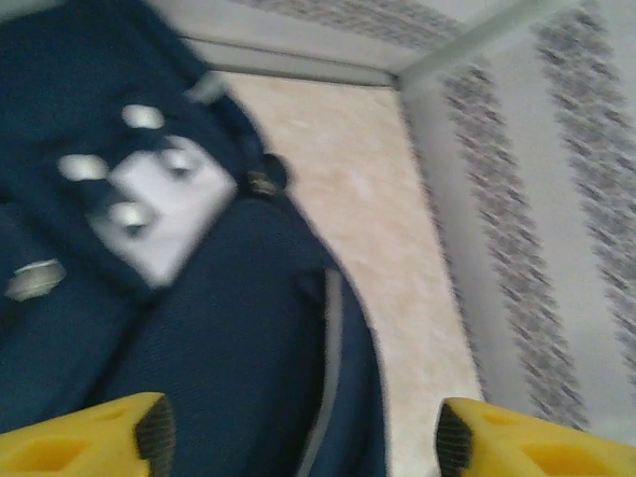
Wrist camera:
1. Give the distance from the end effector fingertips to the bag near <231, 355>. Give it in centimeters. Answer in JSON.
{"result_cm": 17.7}
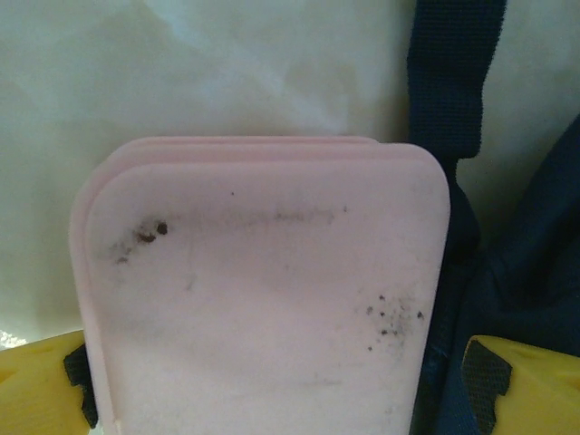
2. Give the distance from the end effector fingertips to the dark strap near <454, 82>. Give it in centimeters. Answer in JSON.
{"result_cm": 8.7}
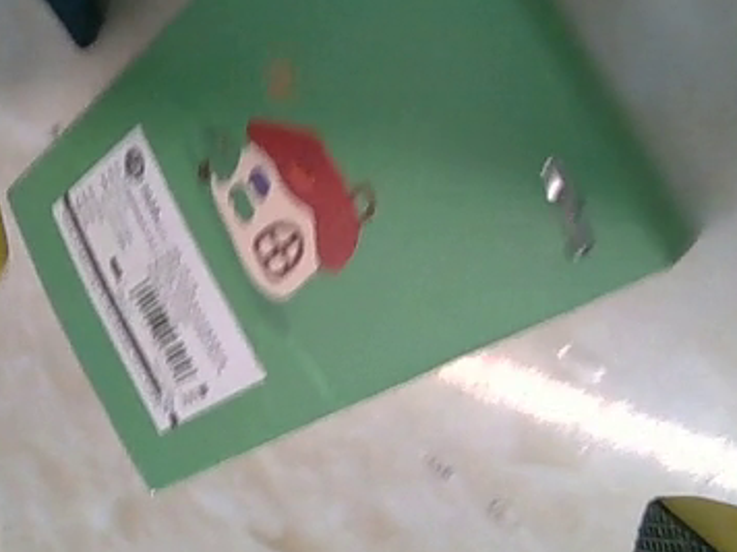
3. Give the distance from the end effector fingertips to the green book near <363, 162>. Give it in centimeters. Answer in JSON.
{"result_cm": 7.6}
